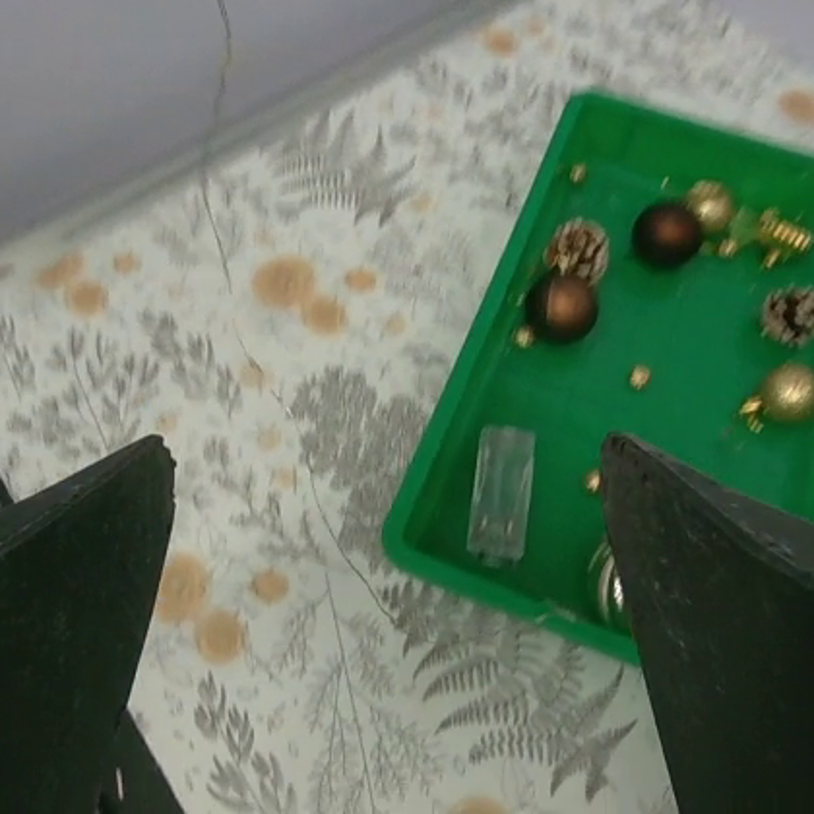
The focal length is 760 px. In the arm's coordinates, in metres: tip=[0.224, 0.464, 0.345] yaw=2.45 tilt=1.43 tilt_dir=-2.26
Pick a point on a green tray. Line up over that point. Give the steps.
Green tray: pixel (694, 446)
Spot straight below the gripper: (409, 696)
Gap right in the image ≈ 0.185 m
Gap up in the image ≈ 0.144 m
Image right, in the arm's axes = (cos(yaw), sin(yaw)) = (cos(2.45), sin(2.45)) = (-0.770, 0.638)
Image up, in the arm's axes = (-sin(yaw), cos(yaw)) = (-0.638, -0.770)
Move = gap right × image right + gap up × image up = 0.185 × (-0.770, 0.638) + 0.144 × (-0.638, -0.770) = (-0.234, 0.007) m
Target = tip + move = (0.224, 0.464) + (-0.234, 0.007) = (-0.010, 0.471) m
Length of the move = √((-0.234)² + 0.007²) = 0.234 m
Lined up to begin with (within 0.02 m)? 0.234 ≥ 0.02, so no
